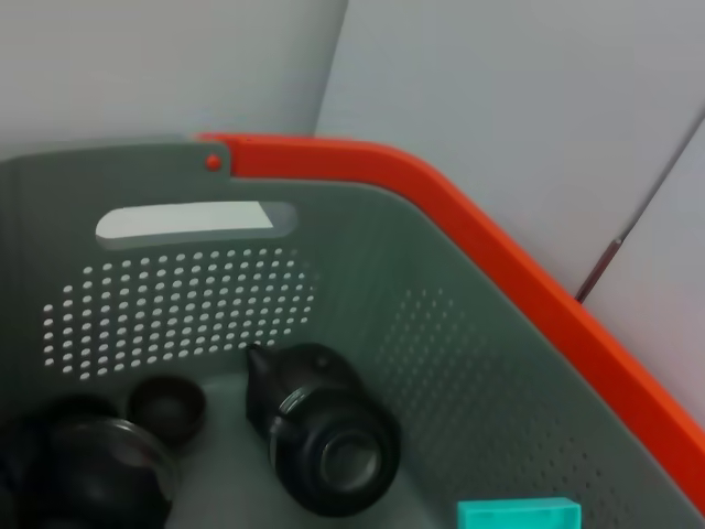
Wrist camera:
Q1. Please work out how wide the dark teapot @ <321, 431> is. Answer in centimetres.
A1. 6.8 cm

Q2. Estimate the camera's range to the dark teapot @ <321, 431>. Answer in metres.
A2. 0.384 m

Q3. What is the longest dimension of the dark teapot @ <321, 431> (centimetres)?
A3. 11.6 cm

